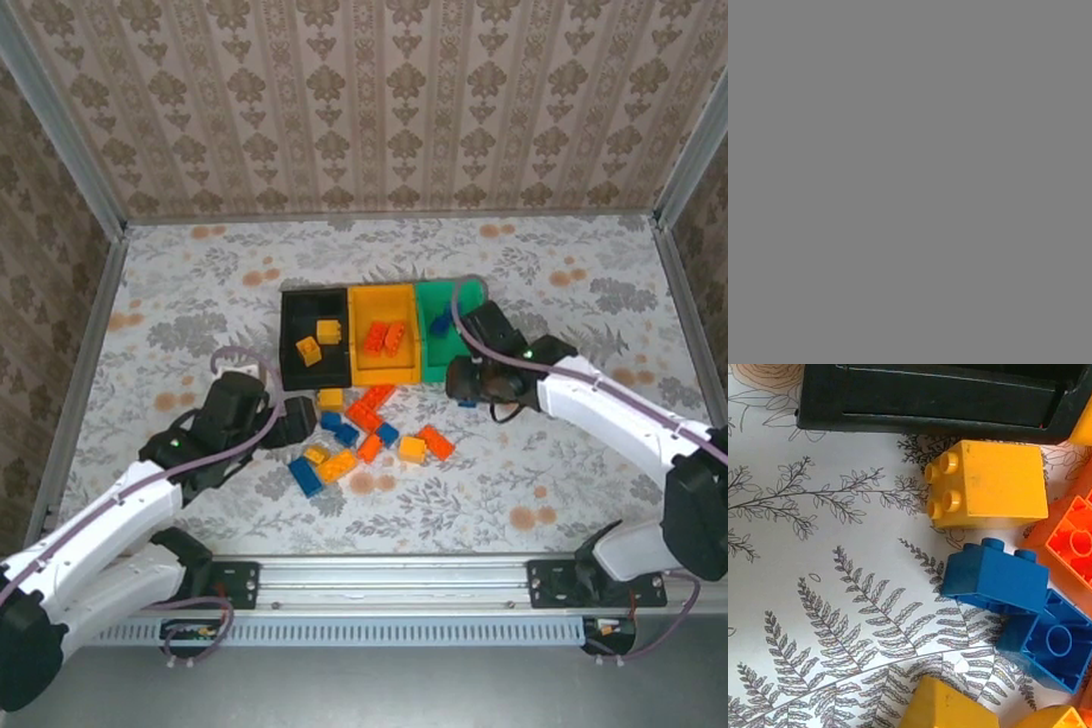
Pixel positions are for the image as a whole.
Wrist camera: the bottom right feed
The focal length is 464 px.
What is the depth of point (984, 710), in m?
0.184
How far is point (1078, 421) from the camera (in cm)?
20.1
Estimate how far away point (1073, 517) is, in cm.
21.4
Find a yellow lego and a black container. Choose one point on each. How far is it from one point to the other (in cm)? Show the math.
Yellow lego: pixel (987, 482), depth ≈ 18.6 cm
Black container: pixel (941, 397), depth ≈ 17.5 cm
Difference in the image plane ≈ 3.7 cm
Depth difference = 18.6 − 17.5 = 1.1 cm
Distance = √(difference in the image plane² + depth difference²) = √(3.7² + 1.1²) = 3.9 cm
